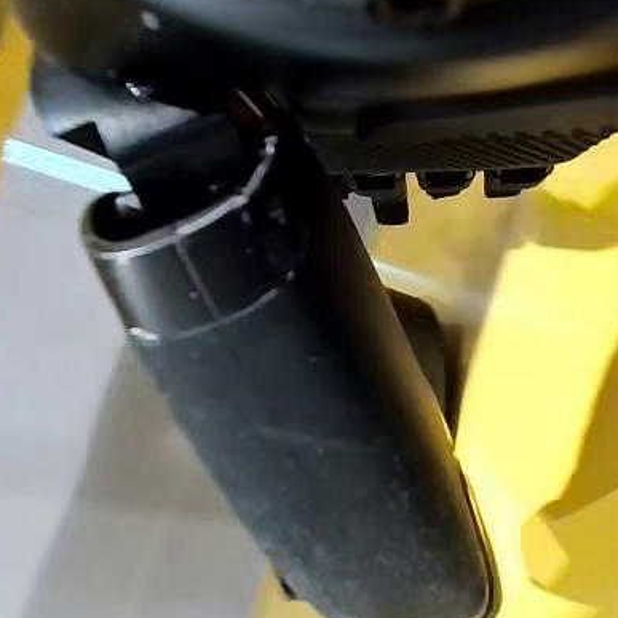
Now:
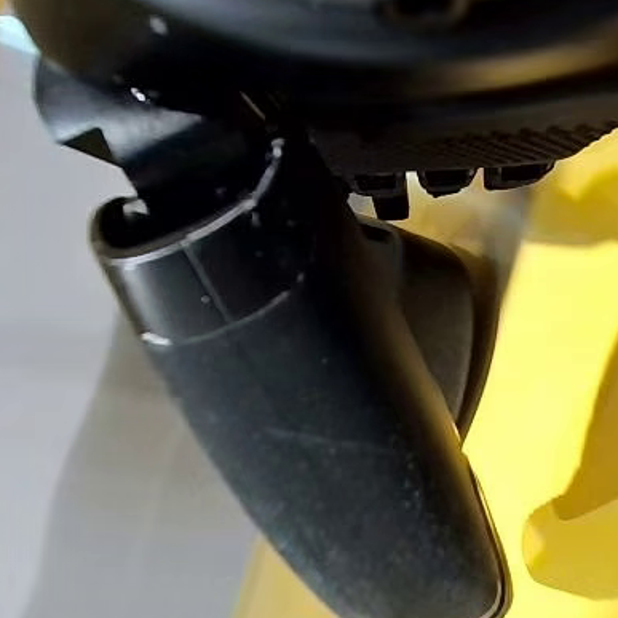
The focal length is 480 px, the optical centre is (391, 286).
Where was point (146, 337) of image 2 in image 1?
on the gripper
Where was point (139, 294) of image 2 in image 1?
on the gripper
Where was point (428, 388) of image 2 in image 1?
on the gripper
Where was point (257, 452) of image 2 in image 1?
on the gripper
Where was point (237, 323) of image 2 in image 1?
on the gripper
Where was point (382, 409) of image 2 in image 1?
on the gripper
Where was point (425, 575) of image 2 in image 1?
on the gripper
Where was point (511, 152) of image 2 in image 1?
on the gripper
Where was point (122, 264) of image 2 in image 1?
on the gripper
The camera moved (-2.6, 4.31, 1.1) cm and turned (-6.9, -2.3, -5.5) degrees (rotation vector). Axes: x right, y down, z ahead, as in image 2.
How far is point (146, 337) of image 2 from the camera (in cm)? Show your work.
Same point in image 1: it moves with the camera, so can't triangulate
Depth ≈ 5.7 cm
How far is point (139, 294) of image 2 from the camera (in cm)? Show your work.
Same point in image 1: it moves with the camera, so can't triangulate
Depth ≈ 5.5 cm
